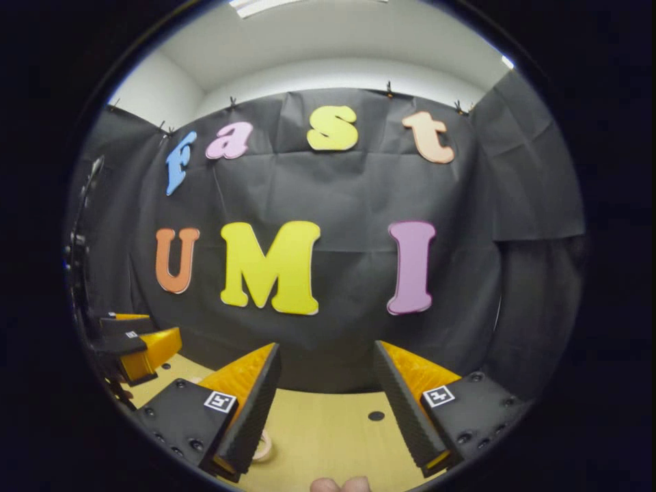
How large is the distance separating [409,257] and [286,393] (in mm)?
678

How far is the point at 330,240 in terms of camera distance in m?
0.681

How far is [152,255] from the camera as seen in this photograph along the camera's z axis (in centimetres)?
81.4

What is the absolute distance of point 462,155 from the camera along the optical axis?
2.543 feet

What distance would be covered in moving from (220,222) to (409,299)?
740 mm

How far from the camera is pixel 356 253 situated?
0.653 metres

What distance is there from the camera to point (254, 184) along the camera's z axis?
767 mm

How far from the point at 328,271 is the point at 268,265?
0.202 meters

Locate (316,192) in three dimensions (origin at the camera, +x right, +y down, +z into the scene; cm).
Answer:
(-3.9, -21.3, 74.1)

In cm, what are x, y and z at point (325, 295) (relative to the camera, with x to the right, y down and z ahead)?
(-0.7, 17.0, 64.5)

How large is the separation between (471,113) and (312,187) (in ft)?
3.997

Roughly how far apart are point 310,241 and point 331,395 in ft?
2.034

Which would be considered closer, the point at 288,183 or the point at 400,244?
the point at 400,244

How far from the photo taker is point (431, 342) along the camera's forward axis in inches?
23.86

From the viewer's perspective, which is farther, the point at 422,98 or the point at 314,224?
the point at 422,98

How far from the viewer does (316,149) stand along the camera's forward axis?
79.1cm

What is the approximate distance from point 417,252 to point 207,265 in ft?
2.459

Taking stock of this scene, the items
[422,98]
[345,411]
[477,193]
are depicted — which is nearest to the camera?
[345,411]

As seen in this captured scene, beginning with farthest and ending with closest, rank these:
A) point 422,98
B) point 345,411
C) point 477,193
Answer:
1. point 422,98
2. point 477,193
3. point 345,411

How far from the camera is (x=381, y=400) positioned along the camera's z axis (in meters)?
0.539

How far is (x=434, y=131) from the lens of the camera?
0.812 m

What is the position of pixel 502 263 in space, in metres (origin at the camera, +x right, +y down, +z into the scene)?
(0.729, 0.078, 0.689)

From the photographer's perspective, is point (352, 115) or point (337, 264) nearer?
point (337, 264)
